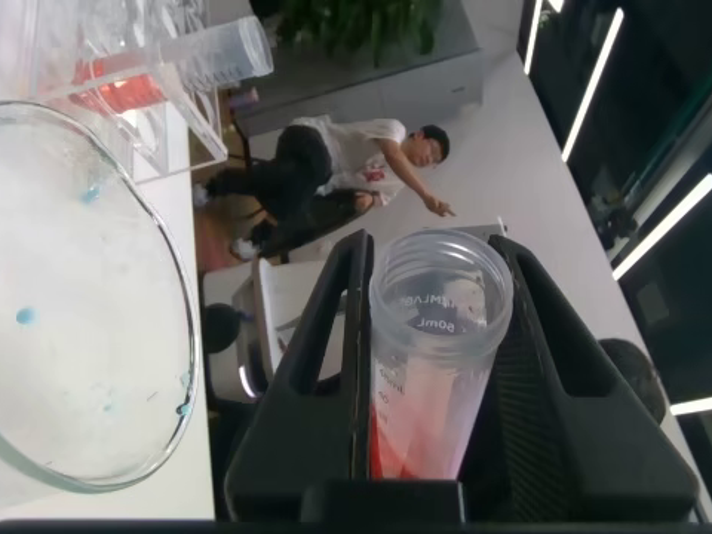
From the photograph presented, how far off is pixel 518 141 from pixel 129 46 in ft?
11.668

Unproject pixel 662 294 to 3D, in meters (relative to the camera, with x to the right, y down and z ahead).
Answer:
(2.642, 0.236, 3.936)

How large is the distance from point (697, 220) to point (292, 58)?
125.46 inches

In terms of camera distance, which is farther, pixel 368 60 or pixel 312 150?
pixel 368 60

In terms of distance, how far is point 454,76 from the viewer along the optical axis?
10.682 feet

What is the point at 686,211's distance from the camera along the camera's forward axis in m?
3.524

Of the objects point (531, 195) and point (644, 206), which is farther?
point (644, 206)

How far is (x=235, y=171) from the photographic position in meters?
2.227

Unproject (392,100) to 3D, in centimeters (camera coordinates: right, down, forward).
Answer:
(25.7, -115.0, 332.2)

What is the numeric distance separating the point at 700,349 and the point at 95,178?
4582 mm

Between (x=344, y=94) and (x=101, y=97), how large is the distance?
3.105m

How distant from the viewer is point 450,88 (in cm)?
334.4

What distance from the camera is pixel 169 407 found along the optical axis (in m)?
0.131

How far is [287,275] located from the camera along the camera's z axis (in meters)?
2.054

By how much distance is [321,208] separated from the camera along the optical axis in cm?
249.3

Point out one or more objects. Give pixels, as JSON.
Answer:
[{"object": "tube", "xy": [423, 401]}, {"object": "beaker", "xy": [48, 297]}]

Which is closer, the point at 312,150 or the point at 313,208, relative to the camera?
the point at 312,150

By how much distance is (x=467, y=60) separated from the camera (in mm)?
3160
